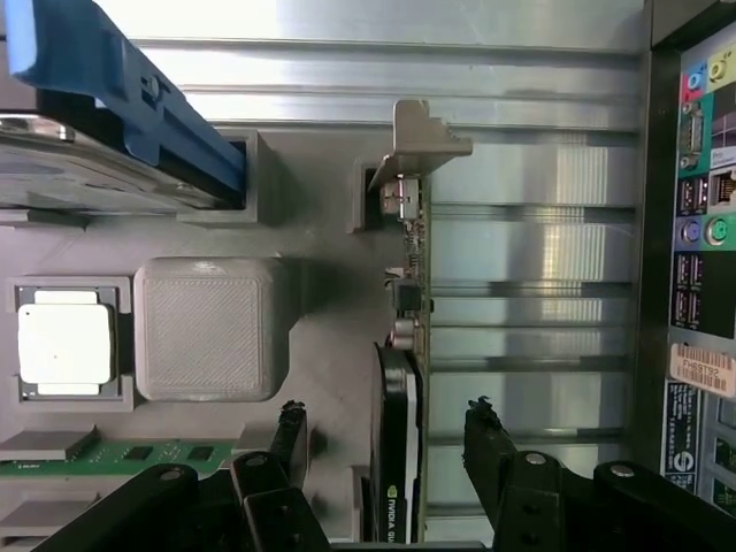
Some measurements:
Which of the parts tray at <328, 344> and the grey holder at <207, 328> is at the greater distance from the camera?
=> parts tray
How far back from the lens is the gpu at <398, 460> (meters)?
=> 0.156
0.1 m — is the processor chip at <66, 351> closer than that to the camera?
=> nope
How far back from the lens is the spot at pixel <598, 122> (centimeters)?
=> 23.1
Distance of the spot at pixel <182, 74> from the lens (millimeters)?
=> 225
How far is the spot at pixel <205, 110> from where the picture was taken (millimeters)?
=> 226
